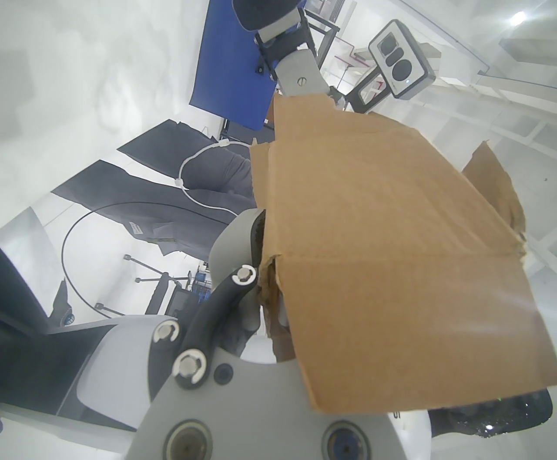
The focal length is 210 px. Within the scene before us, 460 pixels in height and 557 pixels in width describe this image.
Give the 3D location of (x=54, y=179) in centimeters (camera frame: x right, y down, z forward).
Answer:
(-20.6, -4.8, 18.5)

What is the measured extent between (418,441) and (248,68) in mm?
822

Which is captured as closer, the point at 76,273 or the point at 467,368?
the point at 467,368

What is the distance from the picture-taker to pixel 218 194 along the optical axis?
71.3cm

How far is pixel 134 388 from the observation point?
326 millimetres

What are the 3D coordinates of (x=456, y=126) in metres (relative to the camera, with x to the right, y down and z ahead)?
(4.554, -2.544, 4.792)

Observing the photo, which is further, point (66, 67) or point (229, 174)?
point (229, 174)

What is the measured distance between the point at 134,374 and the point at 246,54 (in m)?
0.70

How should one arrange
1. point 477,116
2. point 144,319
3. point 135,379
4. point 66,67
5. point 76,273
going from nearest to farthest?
point 66,67, point 135,379, point 144,319, point 76,273, point 477,116

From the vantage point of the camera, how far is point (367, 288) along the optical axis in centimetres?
6.1

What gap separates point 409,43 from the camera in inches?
6.91

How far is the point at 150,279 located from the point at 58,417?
2435mm

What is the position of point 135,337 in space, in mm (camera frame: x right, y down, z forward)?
(-263, 208, 391)

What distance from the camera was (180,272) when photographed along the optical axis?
11.264 feet

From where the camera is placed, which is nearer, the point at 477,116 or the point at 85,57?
the point at 85,57

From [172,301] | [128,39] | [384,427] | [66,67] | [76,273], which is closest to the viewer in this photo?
[384,427]

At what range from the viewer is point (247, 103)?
0.56 meters

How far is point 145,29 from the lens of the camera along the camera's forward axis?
0.769ft

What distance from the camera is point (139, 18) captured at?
0.711ft

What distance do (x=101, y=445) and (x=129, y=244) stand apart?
199.6 centimetres

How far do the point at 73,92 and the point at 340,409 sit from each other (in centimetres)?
28.6

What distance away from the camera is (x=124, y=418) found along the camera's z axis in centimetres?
30.0

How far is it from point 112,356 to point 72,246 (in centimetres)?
125.8
